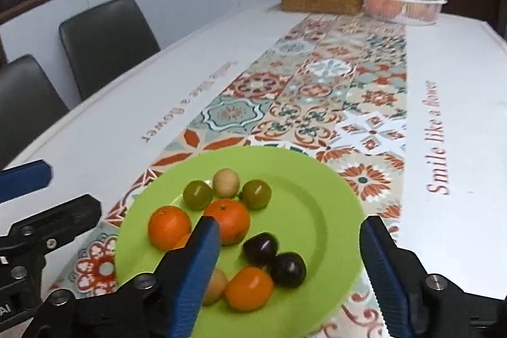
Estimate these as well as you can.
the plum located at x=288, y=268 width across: 2.6 centimetres.
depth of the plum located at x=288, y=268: 20.7 centimetres.
